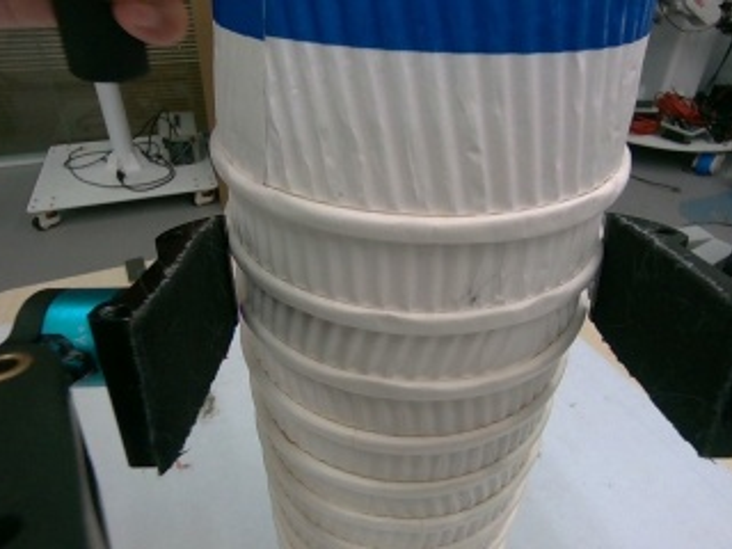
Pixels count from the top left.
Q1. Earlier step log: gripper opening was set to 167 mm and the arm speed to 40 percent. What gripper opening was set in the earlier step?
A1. 167 mm

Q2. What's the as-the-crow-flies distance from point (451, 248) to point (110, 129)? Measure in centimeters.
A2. They're about 239.2 cm apart.

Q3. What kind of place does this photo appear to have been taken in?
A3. A lab or workshop

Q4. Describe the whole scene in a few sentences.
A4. A tall stack of white ribbed paper cups, with a blue band near the top, stands between two black gripper pads. Below is a pale surface, and a white wheeled base with cables sits on the grey floor behind. Part of a hand holding something black shows at the upper left.

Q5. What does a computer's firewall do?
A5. It monitors and filters network traffic to block unwanted connections.

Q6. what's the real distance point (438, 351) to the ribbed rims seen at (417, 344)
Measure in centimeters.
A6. 0.4 cm or so.

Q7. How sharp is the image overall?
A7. It is somewhat soft and grainy, with fine details slightly blurred.

